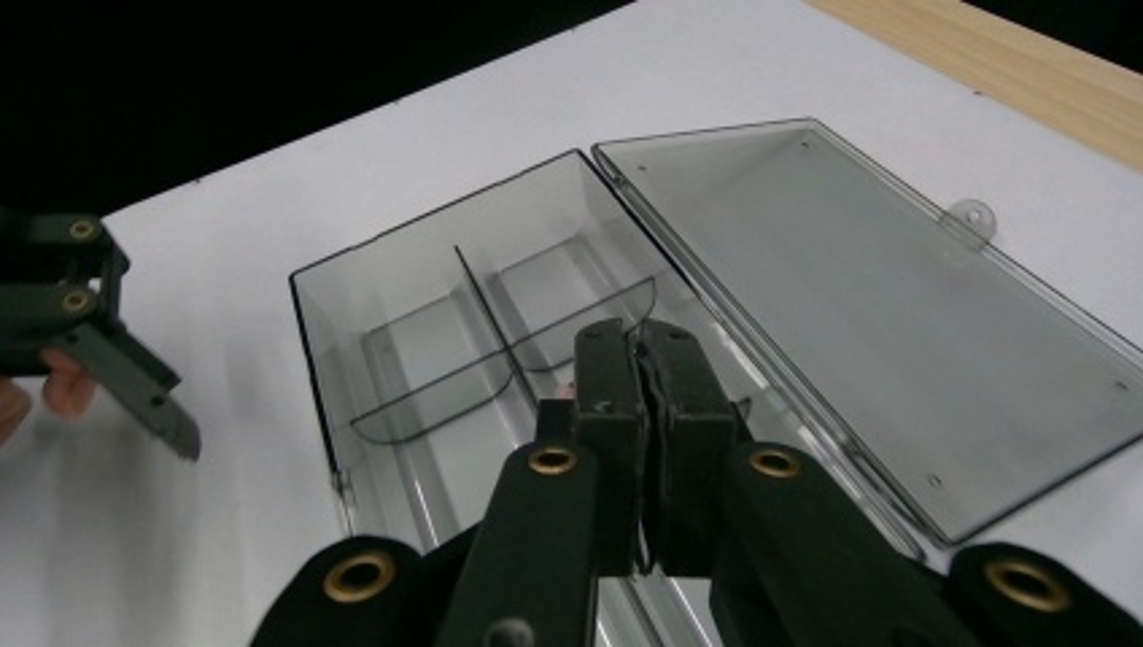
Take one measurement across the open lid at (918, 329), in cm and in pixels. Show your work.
True span ≈ 18.5 cm
Edge pixels: (718, 129), (1067, 478)
Span in the image = sqrt((1067 - 718)^2 + (478 - 129)^2) = 494 px
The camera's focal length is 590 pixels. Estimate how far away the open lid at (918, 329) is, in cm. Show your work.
Depth = focal length * true span / span in the image = 590 * 18.5 / 494 = 22.1 cm
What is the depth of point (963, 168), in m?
0.257
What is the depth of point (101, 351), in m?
0.149
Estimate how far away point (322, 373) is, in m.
0.194
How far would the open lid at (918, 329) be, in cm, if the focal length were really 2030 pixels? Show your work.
Depth = focal length * true span / span in the image = 2030 * 18.5 / 494 = 76.0 cm
